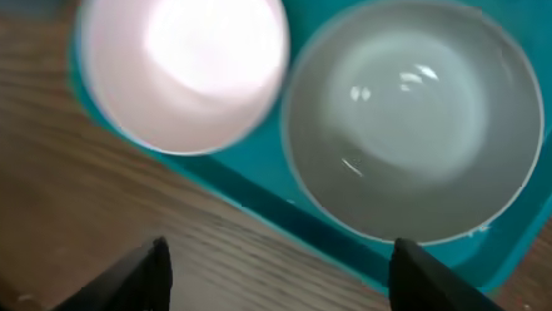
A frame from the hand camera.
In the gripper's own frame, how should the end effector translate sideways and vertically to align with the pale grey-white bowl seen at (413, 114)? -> right: 3.0 inches, down: 1.1 inches
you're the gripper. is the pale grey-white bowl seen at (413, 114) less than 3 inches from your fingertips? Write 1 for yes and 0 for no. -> 0
